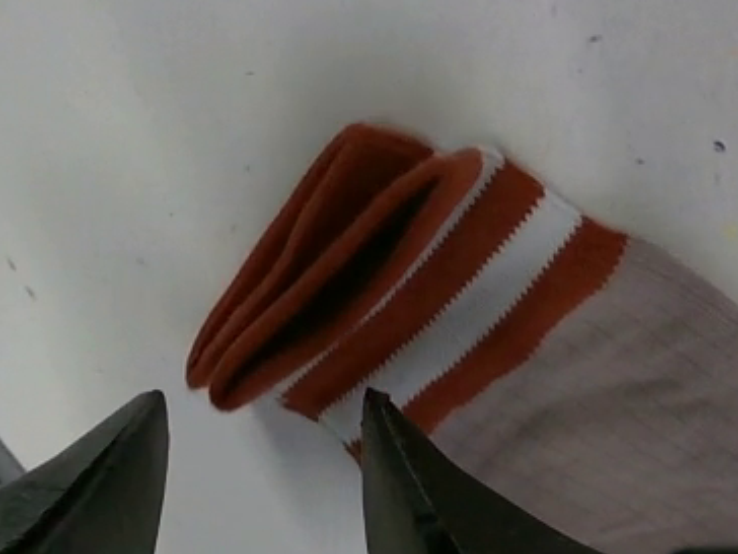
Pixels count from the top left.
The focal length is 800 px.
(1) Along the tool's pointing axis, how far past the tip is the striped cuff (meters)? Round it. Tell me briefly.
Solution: Approximately 0.02 m.
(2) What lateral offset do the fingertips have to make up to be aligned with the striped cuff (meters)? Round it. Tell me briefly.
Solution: About 0.03 m right, I think.
